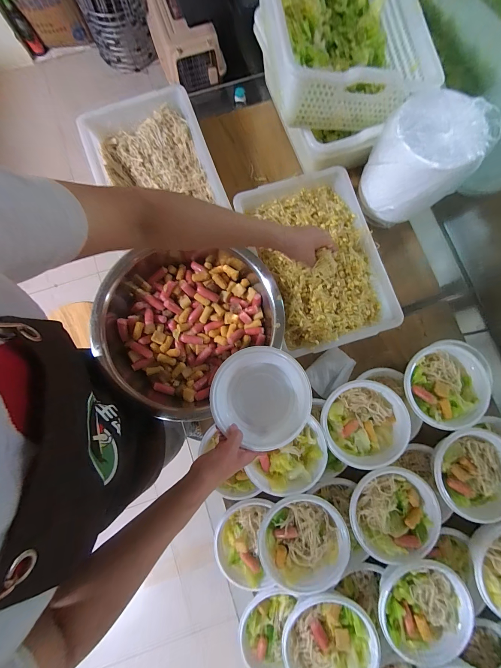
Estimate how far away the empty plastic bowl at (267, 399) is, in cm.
48.3
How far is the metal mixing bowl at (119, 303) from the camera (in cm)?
59.0
